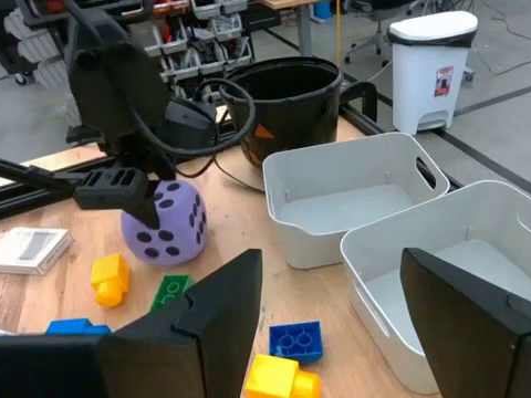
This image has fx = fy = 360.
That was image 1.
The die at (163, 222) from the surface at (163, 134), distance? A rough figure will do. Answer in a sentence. As the crow flies, the die at (163, 222) to the surface at (163, 134) is 105 mm.
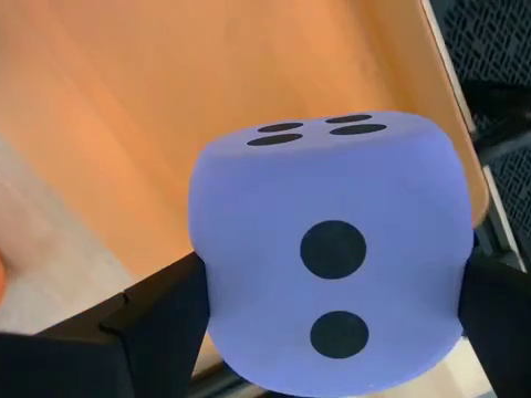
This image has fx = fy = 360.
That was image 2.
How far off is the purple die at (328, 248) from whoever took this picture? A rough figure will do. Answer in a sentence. From the viewpoint of this photo, the purple die at (328, 248) is 89 mm away.
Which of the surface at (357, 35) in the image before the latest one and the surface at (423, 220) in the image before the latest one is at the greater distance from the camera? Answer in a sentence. Between the surface at (357, 35) in the image before the latest one and the surface at (423, 220) in the image before the latest one, the more distant from the lens is the surface at (357, 35) in the image before the latest one.
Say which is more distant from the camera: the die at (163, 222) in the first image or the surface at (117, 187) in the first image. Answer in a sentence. Measured from the camera, the farther of the die at (163, 222) in the first image and the surface at (117, 187) in the first image is the die at (163, 222) in the first image.
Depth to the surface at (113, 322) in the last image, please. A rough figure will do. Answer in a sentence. The surface at (113, 322) in the last image lies at roughly 64 mm from the camera.
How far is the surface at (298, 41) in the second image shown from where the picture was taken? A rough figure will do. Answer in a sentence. The surface at (298, 41) in the second image shown sits 208 mm from the camera.
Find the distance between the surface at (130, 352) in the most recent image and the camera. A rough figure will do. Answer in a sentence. Measured from the camera, the surface at (130, 352) in the most recent image is 63 mm away.
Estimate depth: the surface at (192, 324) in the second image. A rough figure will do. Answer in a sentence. The camera is separated from the surface at (192, 324) in the second image by 87 mm.
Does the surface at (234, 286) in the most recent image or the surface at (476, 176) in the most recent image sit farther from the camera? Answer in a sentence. In terms of distance to the camera, between the surface at (234, 286) in the most recent image and the surface at (476, 176) in the most recent image the larger belongs to the surface at (476, 176) in the most recent image.
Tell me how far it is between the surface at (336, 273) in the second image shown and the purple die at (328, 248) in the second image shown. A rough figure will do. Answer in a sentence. The distance from the surface at (336, 273) in the second image shown to the purple die at (328, 248) in the second image shown is 7 mm.
